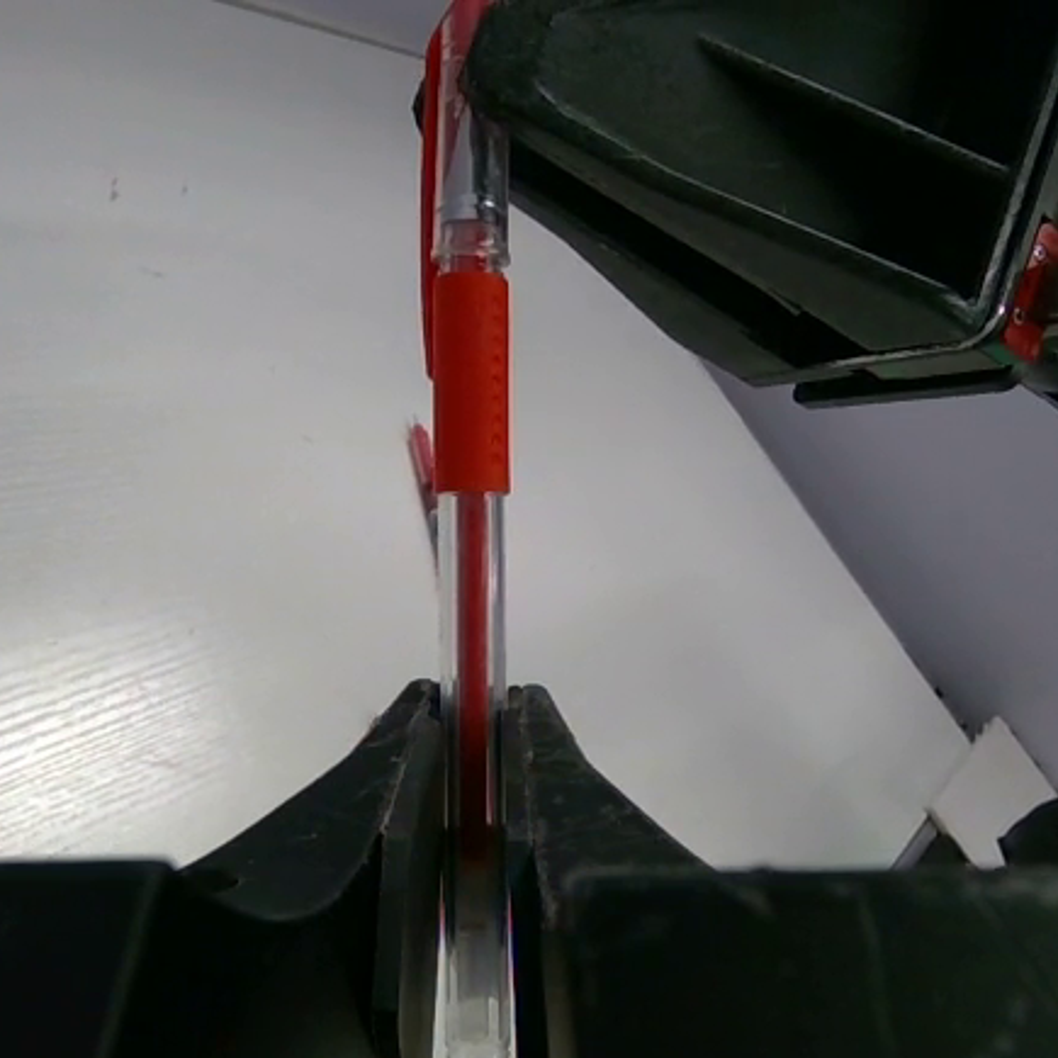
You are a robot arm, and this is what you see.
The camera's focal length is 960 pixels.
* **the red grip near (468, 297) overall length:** 28 mm.
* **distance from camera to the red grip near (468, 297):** 123 mm.
